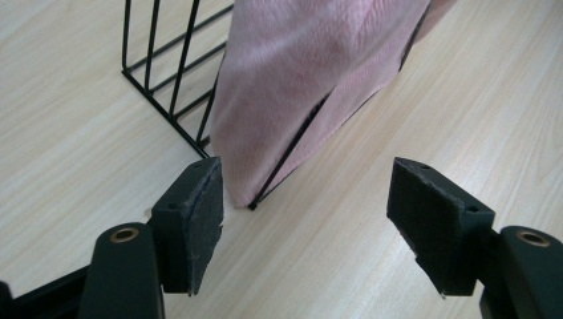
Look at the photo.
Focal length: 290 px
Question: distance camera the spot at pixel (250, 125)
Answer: It's 0.127 meters away.

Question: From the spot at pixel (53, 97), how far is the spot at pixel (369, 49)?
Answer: Close to 0.255 meters.

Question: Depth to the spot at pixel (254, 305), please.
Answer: About 0.190 meters.

